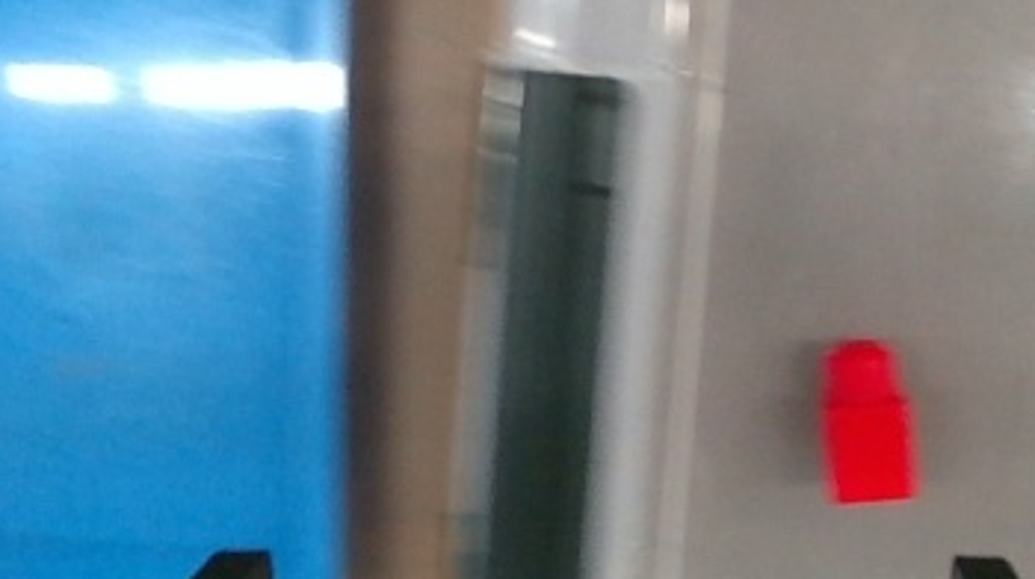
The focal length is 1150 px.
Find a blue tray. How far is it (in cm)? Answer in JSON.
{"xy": [39, 90], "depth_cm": 47.5}
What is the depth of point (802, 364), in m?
0.458
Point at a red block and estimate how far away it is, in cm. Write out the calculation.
Pixel: (862, 412)
Opposite edges: (860, 340), (874, 499)
Apparent size = √((874 - 860)² + (499 - 340)²) = 160 px
True size ≈ 5.8 cm
Distance from the camera = focal length · true size / apparent size = 1150 · 5.8 / 160 = 41.7 cm
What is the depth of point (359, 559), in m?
0.477
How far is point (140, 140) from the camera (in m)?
0.473
